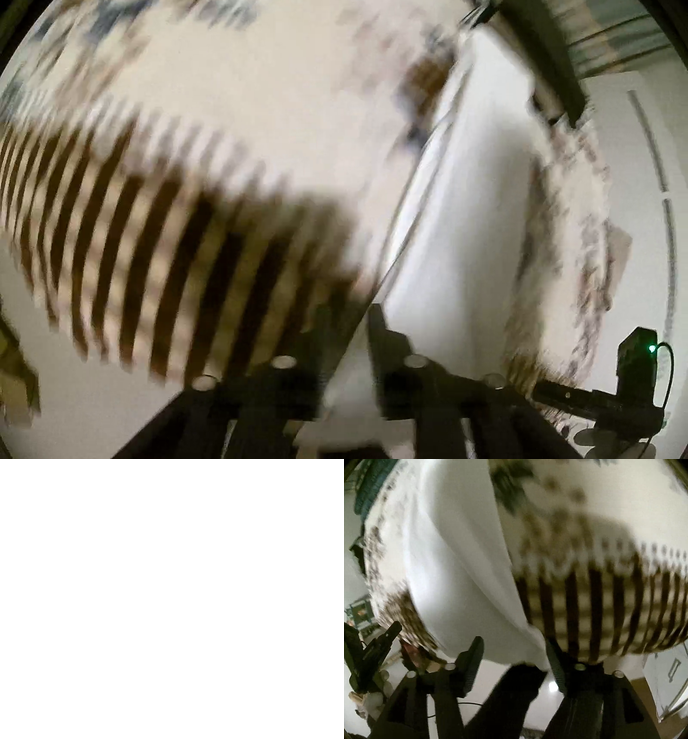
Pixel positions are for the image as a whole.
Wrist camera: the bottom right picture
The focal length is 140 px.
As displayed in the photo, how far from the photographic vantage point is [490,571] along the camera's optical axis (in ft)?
0.63

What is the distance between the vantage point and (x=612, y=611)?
15.8 centimetres

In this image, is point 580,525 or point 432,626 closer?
point 580,525

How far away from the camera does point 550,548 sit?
0.16 meters

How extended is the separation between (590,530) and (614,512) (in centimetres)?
5.1

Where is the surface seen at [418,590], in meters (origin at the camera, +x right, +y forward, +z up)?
(-0.207, 0.245, 0.020)

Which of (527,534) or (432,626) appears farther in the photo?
(432,626)

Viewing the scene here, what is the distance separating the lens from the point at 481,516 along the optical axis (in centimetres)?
17.2

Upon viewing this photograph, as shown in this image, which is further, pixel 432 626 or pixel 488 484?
pixel 432 626

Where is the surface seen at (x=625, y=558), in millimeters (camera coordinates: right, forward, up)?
(144, 135, 53)

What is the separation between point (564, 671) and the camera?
0.07 meters

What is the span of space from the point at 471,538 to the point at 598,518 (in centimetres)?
18.0

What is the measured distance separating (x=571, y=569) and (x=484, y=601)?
0.13m

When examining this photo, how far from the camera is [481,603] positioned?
0.21 meters

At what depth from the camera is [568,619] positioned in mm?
179

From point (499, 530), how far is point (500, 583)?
73 millimetres

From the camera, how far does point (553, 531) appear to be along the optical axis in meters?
0.15
